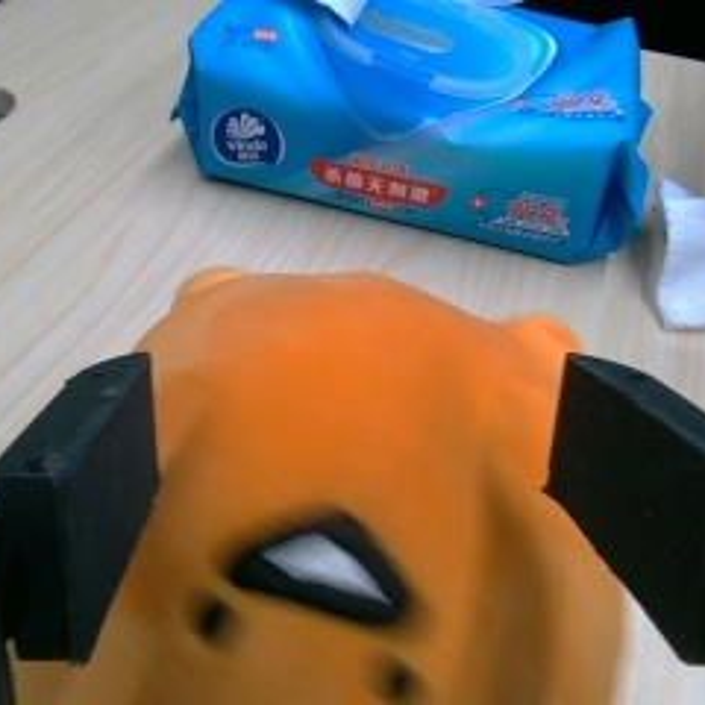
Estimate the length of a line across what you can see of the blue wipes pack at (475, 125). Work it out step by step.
Physical size ≈ 19.0 cm
Endpoints: (184, 87), (635, 147)
Apparent size = √((635 − 184)² + (147 − 87)²) = 455 px
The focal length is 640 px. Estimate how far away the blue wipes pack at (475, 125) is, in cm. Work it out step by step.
Depth = focal length × physical size / apparent size = 640 × 19.0 / 455 = 26.7 cm
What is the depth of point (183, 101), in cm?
29.2
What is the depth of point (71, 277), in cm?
27.5
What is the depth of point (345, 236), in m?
0.294
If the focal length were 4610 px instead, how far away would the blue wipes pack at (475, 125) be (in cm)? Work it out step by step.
Depth = focal length × physical size / apparent size = 4610 × 19.0 / 455 = 192.5 cm
